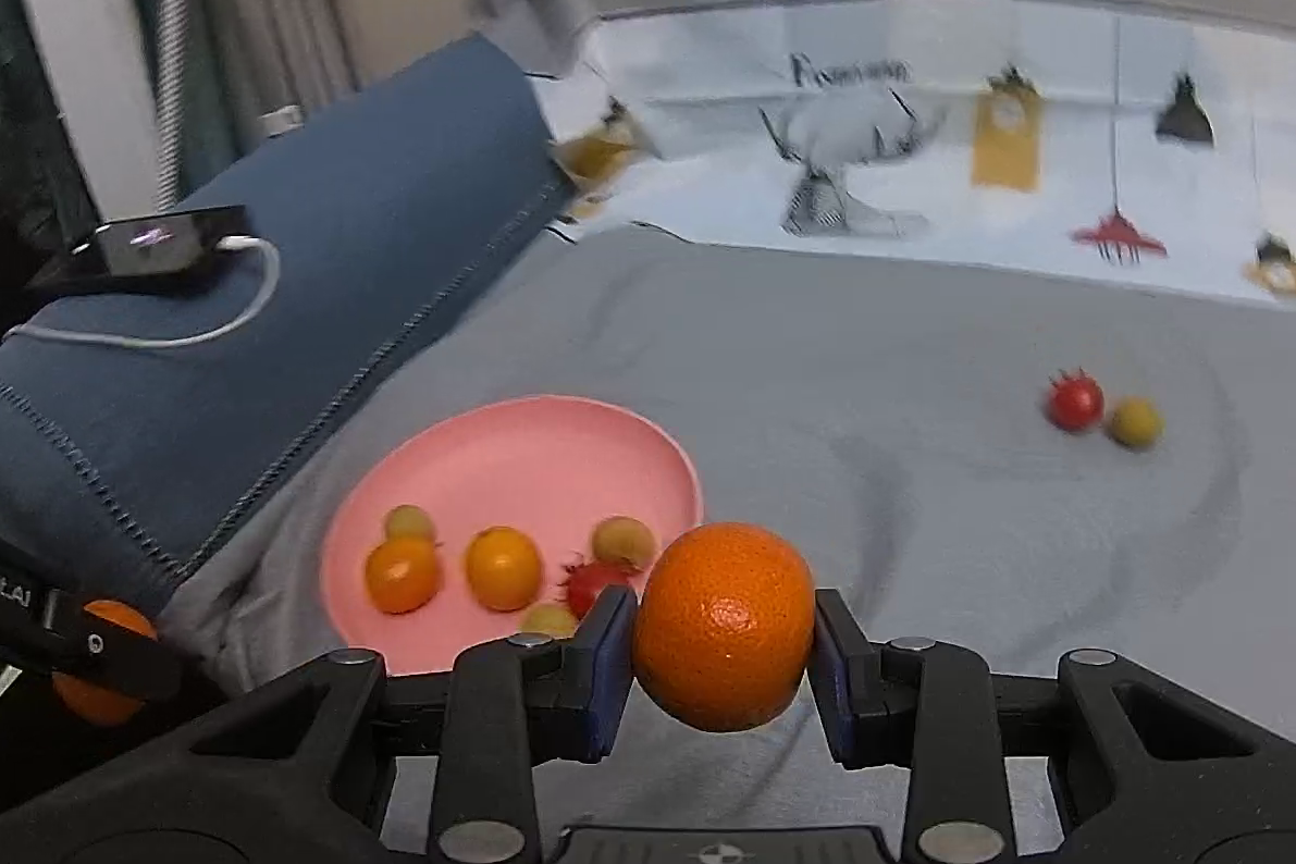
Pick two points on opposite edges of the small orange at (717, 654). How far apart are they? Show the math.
Physical size ≈ 3.4 cm
Edges: (699, 728), (750, 526)
Apparent size = √((750 − 699)² + (728 − 526)²) = 208 px
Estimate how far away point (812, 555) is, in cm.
39.1
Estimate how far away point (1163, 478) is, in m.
0.397
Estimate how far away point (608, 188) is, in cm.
75.1
